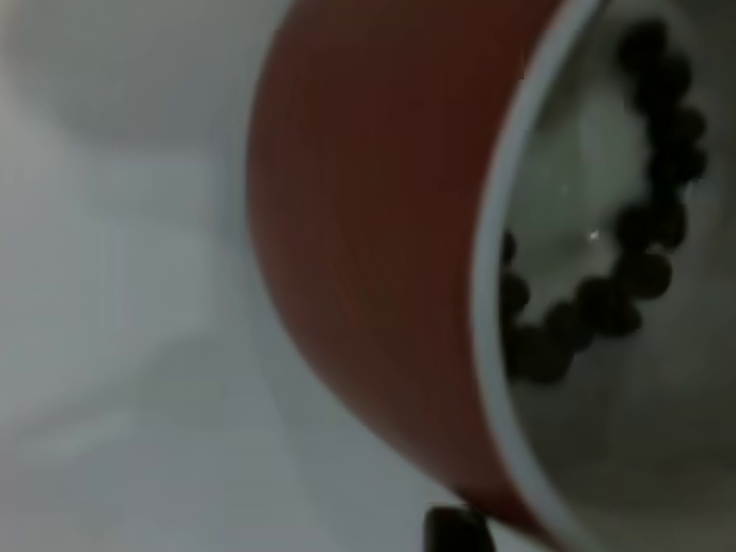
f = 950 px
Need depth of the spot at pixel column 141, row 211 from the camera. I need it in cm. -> 15.9 cm
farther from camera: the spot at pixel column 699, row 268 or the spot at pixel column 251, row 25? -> the spot at pixel column 699, row 268
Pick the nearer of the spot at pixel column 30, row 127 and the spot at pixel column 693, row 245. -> the spot at pixel column 30, row 127
